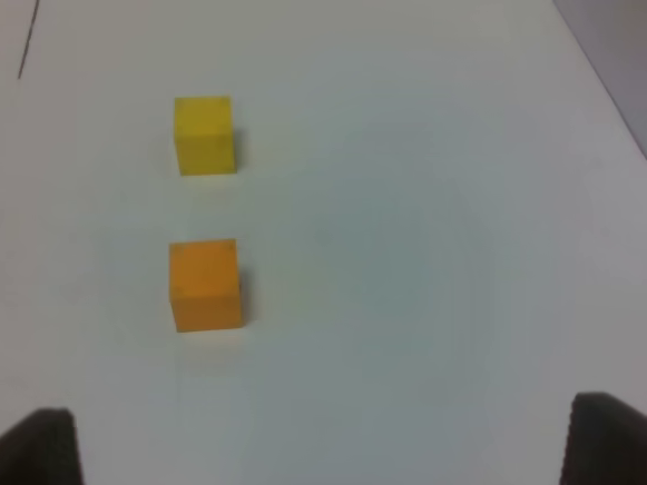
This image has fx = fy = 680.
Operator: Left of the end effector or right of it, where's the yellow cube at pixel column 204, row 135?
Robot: left
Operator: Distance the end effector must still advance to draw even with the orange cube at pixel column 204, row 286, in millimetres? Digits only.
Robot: 252
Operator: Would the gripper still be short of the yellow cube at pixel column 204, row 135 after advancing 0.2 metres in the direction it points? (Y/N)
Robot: Y
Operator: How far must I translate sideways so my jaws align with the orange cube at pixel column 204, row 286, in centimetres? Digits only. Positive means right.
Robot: -4.5
